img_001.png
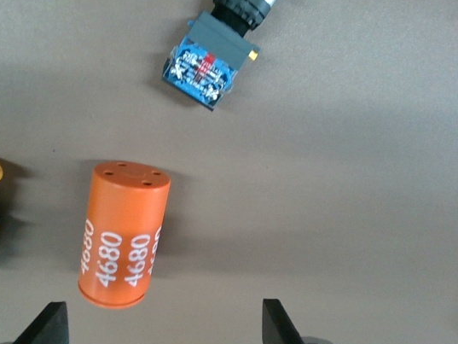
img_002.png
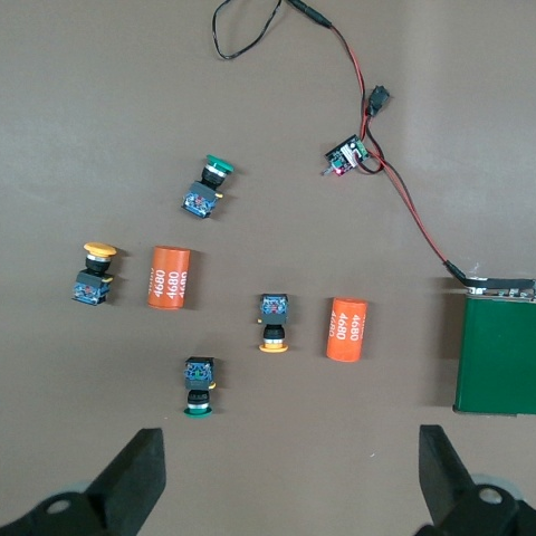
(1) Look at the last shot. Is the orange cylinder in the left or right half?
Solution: Right
